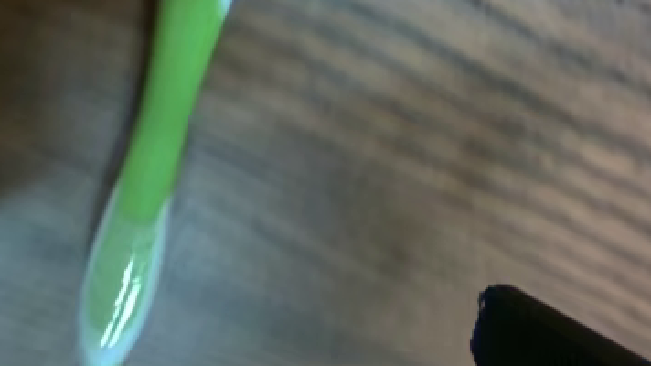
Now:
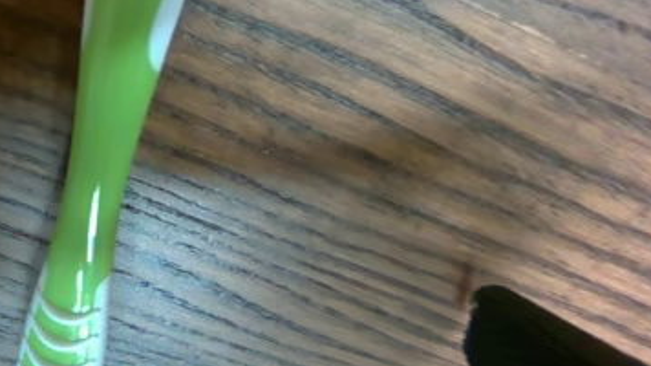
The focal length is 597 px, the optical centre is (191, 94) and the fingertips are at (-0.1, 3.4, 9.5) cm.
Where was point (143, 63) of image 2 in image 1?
[210, 17]
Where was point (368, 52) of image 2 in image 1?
[398, 13]
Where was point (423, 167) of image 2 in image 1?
[443, 119]
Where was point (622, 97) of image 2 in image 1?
[619, 63]
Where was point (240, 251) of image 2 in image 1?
[280, 188]
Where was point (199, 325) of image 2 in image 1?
[237, 261]
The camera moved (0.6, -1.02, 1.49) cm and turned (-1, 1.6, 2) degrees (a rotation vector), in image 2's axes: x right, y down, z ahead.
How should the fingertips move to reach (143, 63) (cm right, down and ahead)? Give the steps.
Match in image 1: (210, 17)
Lens distortion: small
With the camera's turn undone = (210, 17) rotated by (1, -1.6, -2) degrees = (190, 6)
Shift in y = 6 − 63 = -57 px
Pixels from centre = 6 − 94 = -88 px
Depth = (focal length × move down − pixels from centre × move ahead) / shift = (597 × (-1.02) − (-88) × 1.49) / (-57) = (-608.94 − (-131.12)) / (-57) = -477.82 / (-57) = 8.4 cm
Right of the camera = (x − centre x) × depth / focal length = (143 − 191) × 8.4 / 597 = -0.7 cm
Down from the camera = (y − centre y) × depth / focal length = (63 − 94) × 8.4 / 597 = -0.4 cm
From the fingertips = (right, down, depth) − fingertips = (-0.7, -0.4, 8.4) − (-0.1, 3.4, 9.5) = (-0.6, -3.8, -1.1) cm
Would the fingertips close on that exact spot? no
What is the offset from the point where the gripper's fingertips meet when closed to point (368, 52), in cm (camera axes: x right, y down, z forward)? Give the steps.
Match in image 1: (398, 13)
Lens distortion: small
With the camera's turn undone = (398, 13) rotated by (1, -1.6, -2) degrees = (377, -4)
Shift in y = -4 − 52 = -56 px
Pixels from centre = -4 − 94 = -98 px
Depth = (focal length × move down − pixels from centre × move ahead) / shift = (597 × (-1.02) − (-98) × 1.49) / (-56) = (-608.94 − (-146.02)) / (-56) = -462.92 / (-56) = 8.3 cm
Right of the camera = (x − centre x) × depth / focal length = (368 − 191) × 8.3 / 597 = 2.5 cm
Down from the camera = (y − centre y) × depth / focal length = (52 − 94) × 8.3 / 597 = -0.6 cm
From the fingertips = (right, down, depth) − fingertips = (2.5, -0.6, 8.3) − (-0.1, 3.4, 9.5) = (2.6, -4.0, -1.2) cm
Would the fingertips close on that exact spot? no
